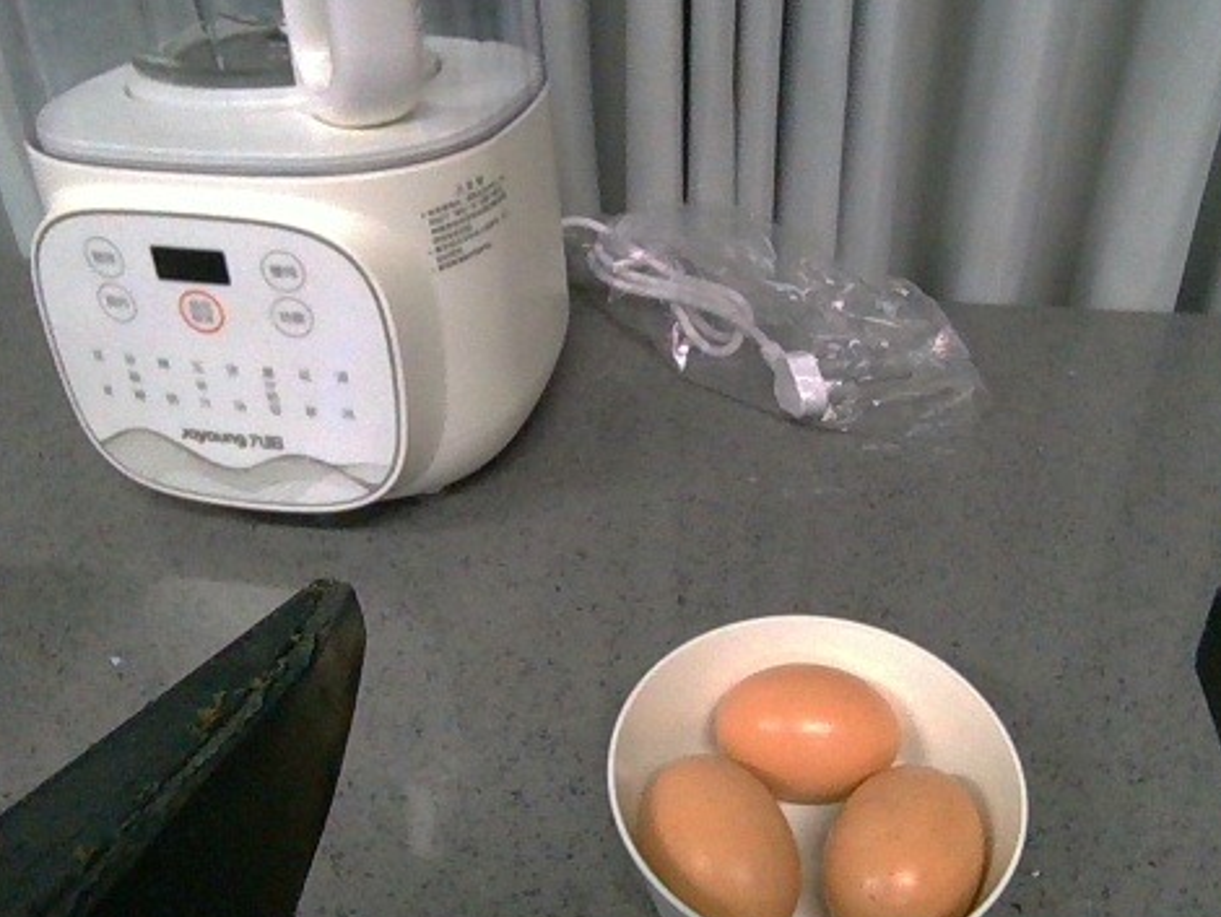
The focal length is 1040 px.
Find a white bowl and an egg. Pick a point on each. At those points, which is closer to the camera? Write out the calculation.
White bowl: pixel (952, 731), depth ≈ 32.0 cm
Egg: pixel (715, 837), depth ≈ 28.3 cm
Depths: 28.3 < 32.0
Closer to the camera: egg
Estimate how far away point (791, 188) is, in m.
0.640
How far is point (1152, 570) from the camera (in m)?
0.441
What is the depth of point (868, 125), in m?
0.611
